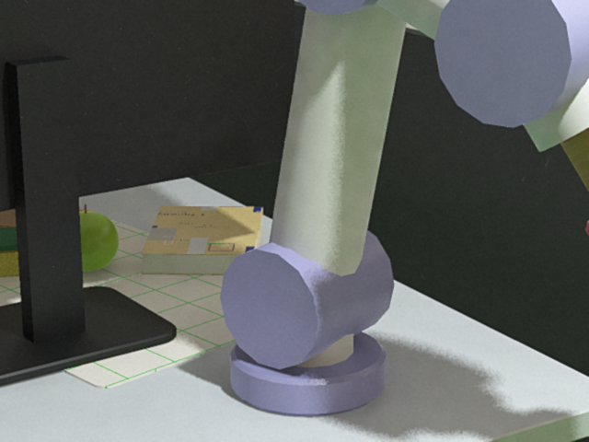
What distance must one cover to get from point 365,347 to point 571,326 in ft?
1.220

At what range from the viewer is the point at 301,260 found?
117.8 centimetres

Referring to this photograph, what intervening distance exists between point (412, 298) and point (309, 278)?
334mm

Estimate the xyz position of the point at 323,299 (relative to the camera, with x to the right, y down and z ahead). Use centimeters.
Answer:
(2.5, 6.7, 117.1)

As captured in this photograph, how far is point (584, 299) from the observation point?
151.6 cm

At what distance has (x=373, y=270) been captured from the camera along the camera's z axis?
4.030ft

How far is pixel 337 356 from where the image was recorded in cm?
122.5

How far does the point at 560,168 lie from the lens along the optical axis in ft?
4.977

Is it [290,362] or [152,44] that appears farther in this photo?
[152,44]

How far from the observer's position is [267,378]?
1.201 m

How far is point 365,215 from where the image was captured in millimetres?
1187

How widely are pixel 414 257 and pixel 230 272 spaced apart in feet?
2.001

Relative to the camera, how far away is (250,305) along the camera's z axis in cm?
120.7

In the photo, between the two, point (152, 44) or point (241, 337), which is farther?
point (152, 44)

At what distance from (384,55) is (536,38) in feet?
0.652

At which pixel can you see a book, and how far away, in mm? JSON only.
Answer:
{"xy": [201, 238], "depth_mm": 1591}

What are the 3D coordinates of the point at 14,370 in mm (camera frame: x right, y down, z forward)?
(-257, 137, 1268)

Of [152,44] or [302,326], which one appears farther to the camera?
[152,44]
